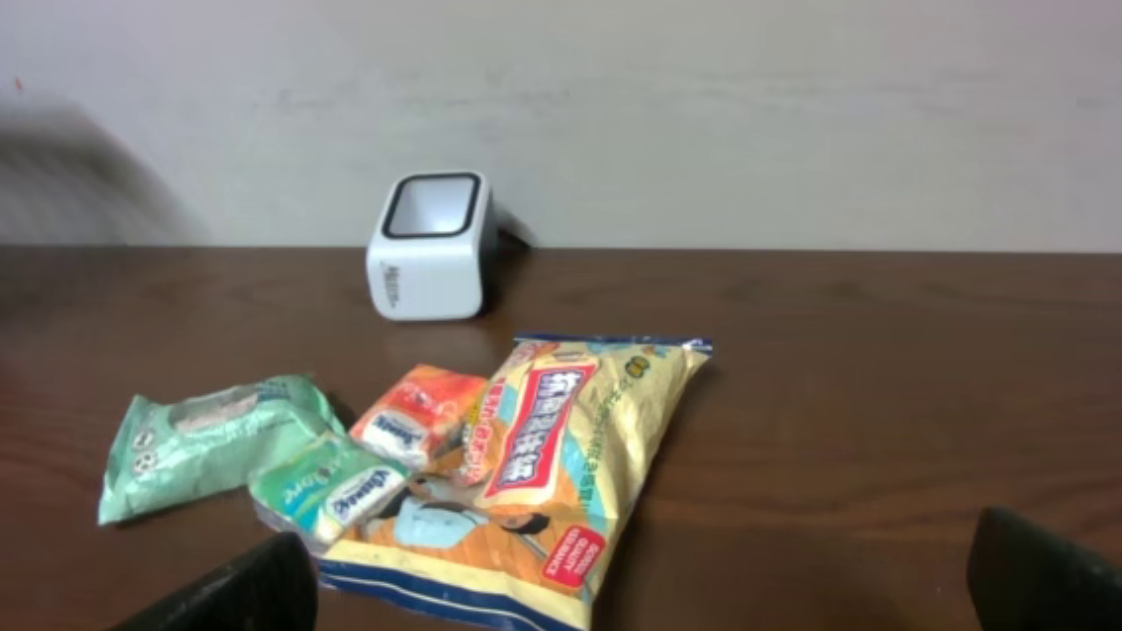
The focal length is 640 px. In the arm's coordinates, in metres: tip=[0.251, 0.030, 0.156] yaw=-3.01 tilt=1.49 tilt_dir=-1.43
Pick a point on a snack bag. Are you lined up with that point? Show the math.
Snack bag: pixel (190, 448)
Where the gripper would land if it went straight down: below the picture
Gap right in the picture ≈ -0.235 m
Gap up in the picture ≈ 0.194 m
Picture right, in the arm's axes = (cos(yaw), sin(yaw)) = (cos(-3.01), sin(-3.01)) = (-0.991, -0.131)
Picture up, in the arm's axes = (-sin(yaw), cos(yaw)) = (0.131, -0.991)
Move = gap right × picture right + gap up × picture up = -0.235 × (-0.991, -0.131) + 0.194 × (0.131, -0.991) = (0.258, -0.161) m
New position = tip + move = (0.251, 0.030) + (0.258, -0.161) = (0.509, -0.131) m
Length of the move = √(0.258² + (-0.161)²) = 0.304 m
Lined up (within 0.02 m)? 0.304 ≥ 0.02, so no
